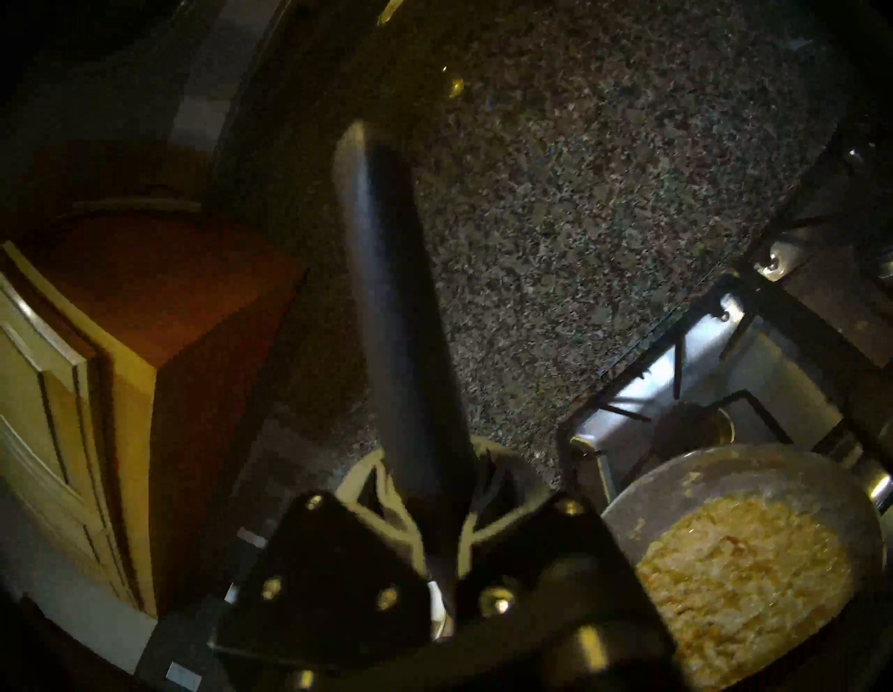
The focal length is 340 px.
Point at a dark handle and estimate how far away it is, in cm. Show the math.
Pixel: (429, 455)
Endpoints: (366, 363), (446, 345)
Apparent span = √((446 − 366)² + (363 − 345)²) = 82 px
Real span ≈ 2.1 cm
Depth = focal length × real span / apparent span = 340 × 2.1 / 82 = 8.7 cm
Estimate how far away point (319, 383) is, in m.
0.585
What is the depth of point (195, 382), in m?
0.329
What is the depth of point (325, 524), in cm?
7.2
